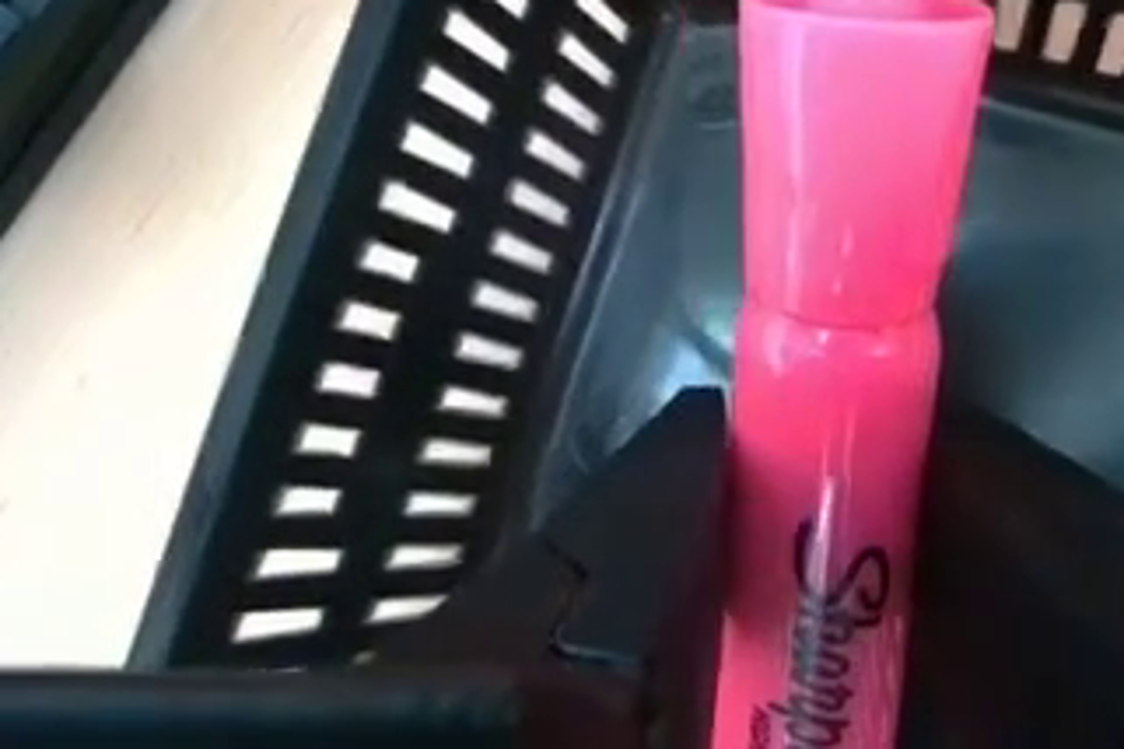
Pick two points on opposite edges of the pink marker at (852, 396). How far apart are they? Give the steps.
True size: about 1.6 cm
Endpoints: (731, 388), (934, 402)
Apparent size = sqrt((934 - 731)^2 + (402 - 388)^2) = 203 px
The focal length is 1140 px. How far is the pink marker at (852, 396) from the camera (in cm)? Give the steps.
Distance = focal length * true size / apparent size = 1140 * 1.6 / 203 = 9.0 cm
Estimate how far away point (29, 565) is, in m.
0.173
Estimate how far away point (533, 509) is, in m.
0.158
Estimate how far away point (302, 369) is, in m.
0.117
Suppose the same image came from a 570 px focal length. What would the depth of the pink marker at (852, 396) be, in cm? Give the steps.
Distance = focal length * true size / apparent size = 570 * 1.6 / 203 = 4.5 cm
